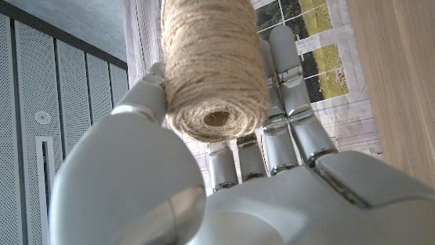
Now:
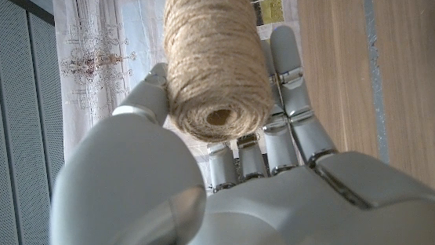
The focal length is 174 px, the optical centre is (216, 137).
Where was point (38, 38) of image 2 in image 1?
[115, 82]
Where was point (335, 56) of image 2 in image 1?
[405, 56]
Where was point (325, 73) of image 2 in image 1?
[393, 76]
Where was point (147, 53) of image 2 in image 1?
hidden
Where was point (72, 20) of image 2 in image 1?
[139, 66]
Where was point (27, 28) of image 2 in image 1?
[108, 76]
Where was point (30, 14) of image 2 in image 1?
[110, 65]
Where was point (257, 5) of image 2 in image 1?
[300, 18]
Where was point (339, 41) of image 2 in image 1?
[409, 39]
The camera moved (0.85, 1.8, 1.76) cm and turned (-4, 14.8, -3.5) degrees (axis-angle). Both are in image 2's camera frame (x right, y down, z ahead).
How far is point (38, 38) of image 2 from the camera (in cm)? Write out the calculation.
In image 1: (115, 82)
Lens distortion: small, but non-square pixels can throw off triangulation
Estimated depth ≈ 118.2 cm
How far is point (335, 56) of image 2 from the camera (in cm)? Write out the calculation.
In image 1: (405, 56)
Lens distortion: small, but non-square pixels can throw off triangulation
Estimated depth ≈ 39.8 cm
